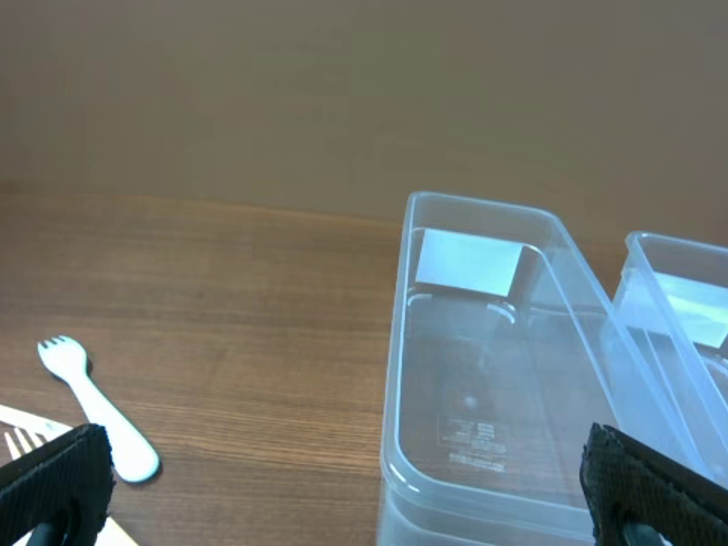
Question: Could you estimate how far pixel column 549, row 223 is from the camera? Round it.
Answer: 43 cm

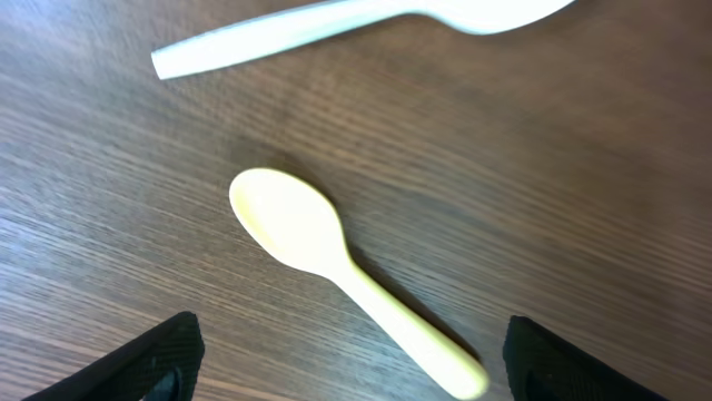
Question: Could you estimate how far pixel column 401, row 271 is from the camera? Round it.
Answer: 17 cm

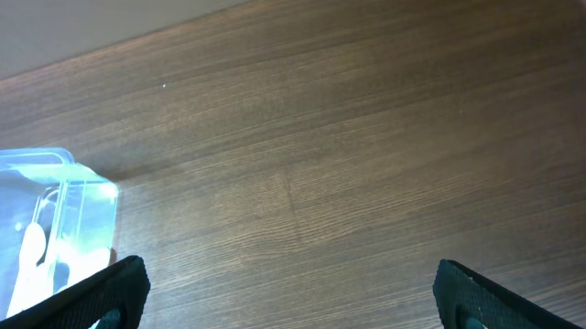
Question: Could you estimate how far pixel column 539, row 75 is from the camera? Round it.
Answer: 40 cm

